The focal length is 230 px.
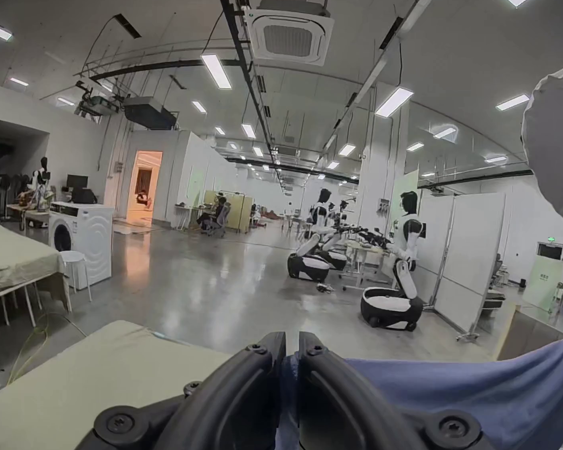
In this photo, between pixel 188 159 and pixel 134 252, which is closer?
pixel 134 252

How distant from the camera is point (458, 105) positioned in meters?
4.74

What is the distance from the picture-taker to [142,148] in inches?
253.69

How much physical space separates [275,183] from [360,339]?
272.24 inches

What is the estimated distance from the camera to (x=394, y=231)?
2427 mm

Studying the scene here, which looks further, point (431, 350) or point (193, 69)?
point (193, 69)

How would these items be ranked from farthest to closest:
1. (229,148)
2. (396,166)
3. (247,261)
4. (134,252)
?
(229,148), (396,166), (247,261), (134,252)

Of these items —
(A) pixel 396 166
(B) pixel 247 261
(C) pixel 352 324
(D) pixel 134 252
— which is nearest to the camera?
(C) pixel 352 324

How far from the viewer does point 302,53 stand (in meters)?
2.53

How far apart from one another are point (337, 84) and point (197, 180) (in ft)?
18.25

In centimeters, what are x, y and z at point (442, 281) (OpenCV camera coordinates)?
(238.1, 81.3, 272.3)

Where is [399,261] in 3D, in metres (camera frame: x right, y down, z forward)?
(1.309, 0.399, 2.279)

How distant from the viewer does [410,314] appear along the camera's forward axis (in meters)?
2.08

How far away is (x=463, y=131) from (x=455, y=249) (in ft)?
20.62

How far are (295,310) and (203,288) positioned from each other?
1183mm

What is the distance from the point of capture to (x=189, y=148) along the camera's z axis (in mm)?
6624

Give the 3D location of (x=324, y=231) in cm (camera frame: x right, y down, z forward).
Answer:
(70.6, 10.1, 363.7)

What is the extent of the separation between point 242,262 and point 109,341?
3675mm

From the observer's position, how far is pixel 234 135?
828.5cm

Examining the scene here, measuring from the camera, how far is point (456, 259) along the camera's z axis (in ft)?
8.25

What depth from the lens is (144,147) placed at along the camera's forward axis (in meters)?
6.45

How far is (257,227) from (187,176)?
298.1cm
